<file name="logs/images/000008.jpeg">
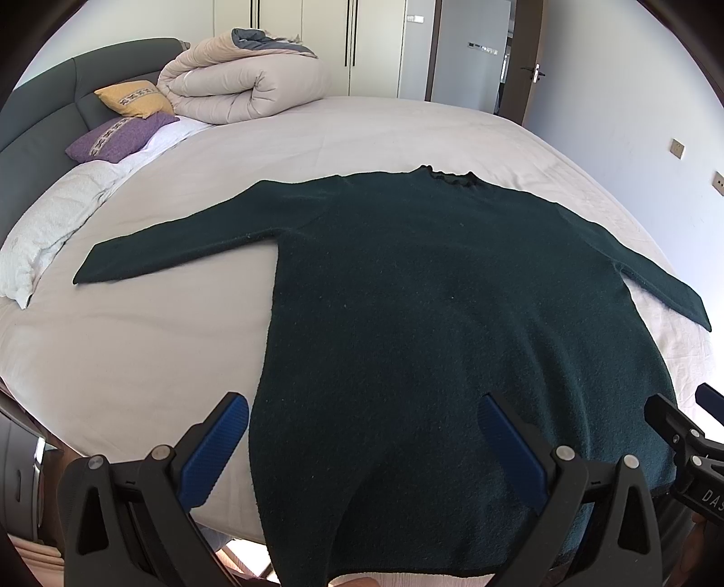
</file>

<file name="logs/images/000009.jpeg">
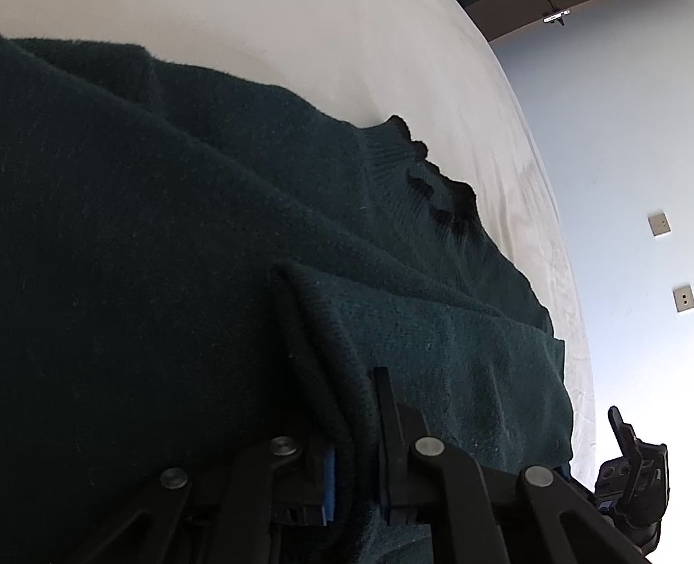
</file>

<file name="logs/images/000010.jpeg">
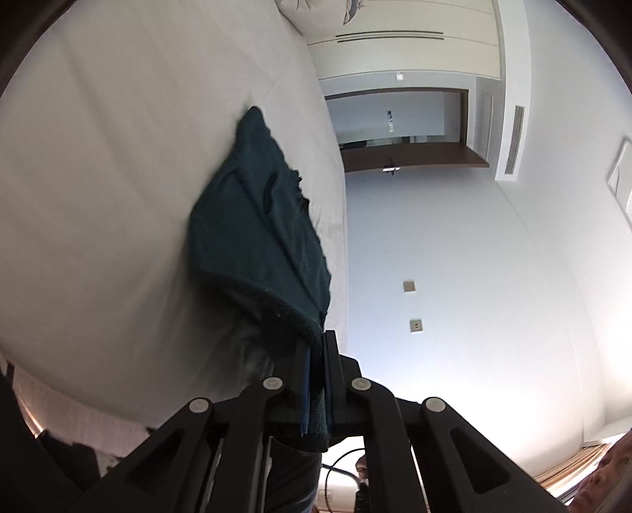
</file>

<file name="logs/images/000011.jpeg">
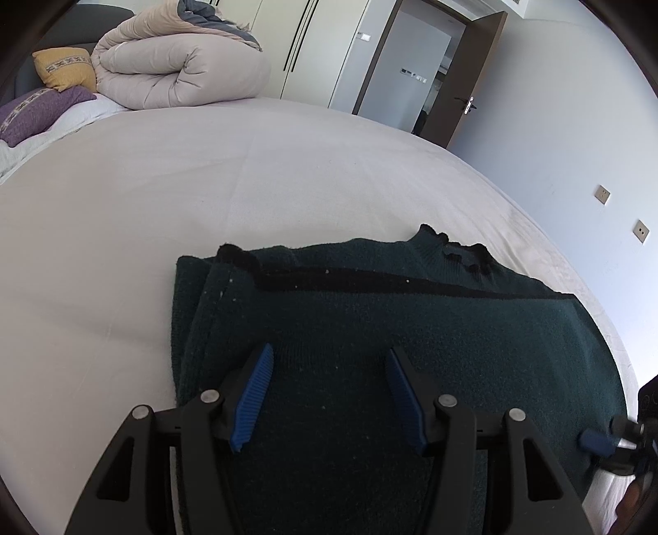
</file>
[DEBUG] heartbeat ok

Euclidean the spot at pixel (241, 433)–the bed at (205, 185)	237 mm.
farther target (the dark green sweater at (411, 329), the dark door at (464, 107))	The dark door.
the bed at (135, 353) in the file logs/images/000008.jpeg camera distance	226 mm.
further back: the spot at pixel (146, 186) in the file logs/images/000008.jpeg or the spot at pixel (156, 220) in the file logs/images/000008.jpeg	The spot at pixel (146, 186) in the file logs/images/000008.jpeg.
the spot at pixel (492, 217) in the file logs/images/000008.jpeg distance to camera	332 mm.
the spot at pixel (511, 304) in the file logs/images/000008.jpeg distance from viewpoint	233 mm.
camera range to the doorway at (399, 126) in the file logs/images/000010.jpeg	3090 mm.
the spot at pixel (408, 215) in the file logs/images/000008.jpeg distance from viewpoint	330 mm.
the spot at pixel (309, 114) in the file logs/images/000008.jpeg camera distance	856 mm.
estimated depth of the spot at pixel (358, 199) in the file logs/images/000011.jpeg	280 mm.
